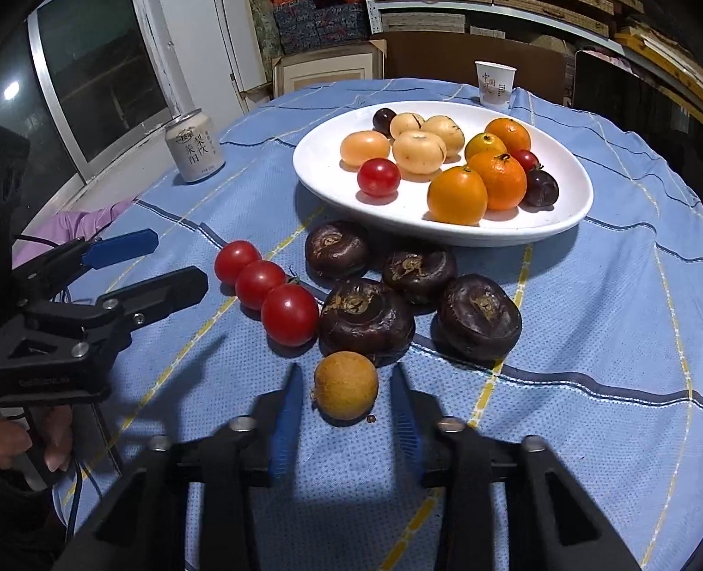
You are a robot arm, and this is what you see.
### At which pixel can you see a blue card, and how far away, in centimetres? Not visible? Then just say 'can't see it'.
can't see it

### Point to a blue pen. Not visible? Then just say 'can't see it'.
can't see it

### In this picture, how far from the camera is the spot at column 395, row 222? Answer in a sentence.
The spot at column 395, row 222 sits about 14 cm away.

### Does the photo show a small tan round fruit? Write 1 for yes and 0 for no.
1

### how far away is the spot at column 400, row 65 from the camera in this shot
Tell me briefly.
About 102 cm from the camera.

